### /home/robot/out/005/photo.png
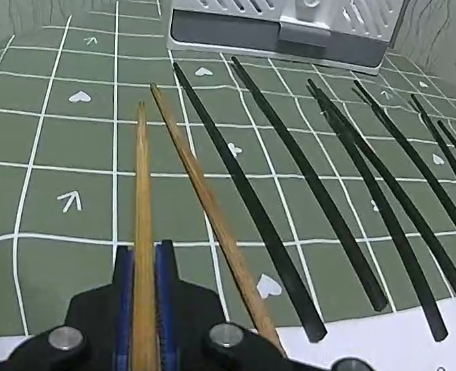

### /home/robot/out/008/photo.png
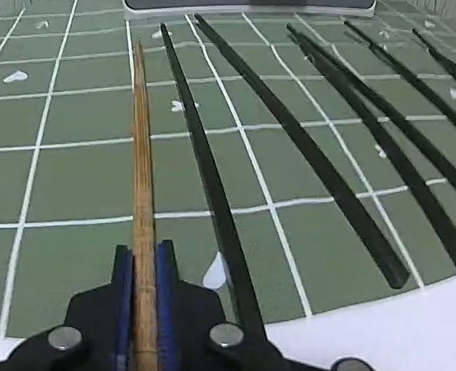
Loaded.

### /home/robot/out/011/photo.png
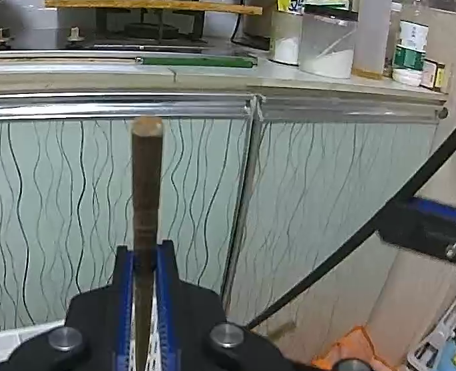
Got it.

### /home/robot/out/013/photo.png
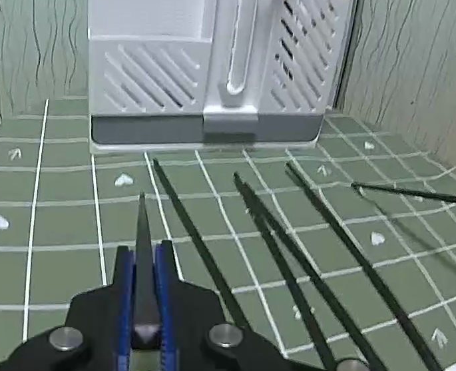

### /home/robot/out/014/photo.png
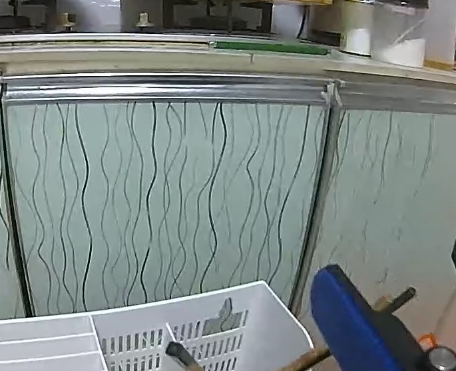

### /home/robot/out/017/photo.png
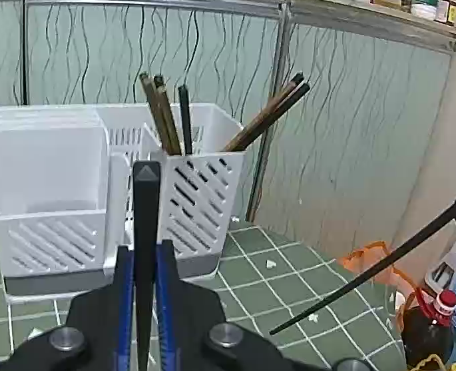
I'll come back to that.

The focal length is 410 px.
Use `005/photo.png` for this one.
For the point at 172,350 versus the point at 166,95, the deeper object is the point at 166,95.
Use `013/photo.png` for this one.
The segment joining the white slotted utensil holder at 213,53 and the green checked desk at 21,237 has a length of 21.8cm.
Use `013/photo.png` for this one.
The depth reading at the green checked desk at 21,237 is 25.5cm.
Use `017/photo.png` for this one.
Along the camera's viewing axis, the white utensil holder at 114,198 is 36.3cm out.
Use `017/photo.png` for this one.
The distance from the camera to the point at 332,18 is 69.2cm.
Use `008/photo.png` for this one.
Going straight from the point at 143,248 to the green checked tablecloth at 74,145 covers 7.4cm.
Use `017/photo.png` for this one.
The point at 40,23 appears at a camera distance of 58.5cm.
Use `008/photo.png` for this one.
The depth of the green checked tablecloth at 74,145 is 17.8cm.
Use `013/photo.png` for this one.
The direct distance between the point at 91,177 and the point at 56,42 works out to 46.5cm.
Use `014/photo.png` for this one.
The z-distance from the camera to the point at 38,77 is 46.0cm.
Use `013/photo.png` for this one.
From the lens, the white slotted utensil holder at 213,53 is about 34.2cm away.
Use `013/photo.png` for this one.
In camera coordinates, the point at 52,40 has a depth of 66.3cm.
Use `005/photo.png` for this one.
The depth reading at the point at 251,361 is 7.6cm.
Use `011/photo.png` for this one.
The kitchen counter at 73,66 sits 51.2cm from the camera.
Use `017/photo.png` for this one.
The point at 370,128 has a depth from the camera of 82.5cm.
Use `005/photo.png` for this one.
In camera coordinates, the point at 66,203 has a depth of 19.8cm.
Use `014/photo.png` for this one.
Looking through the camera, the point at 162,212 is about 57.4cm away.
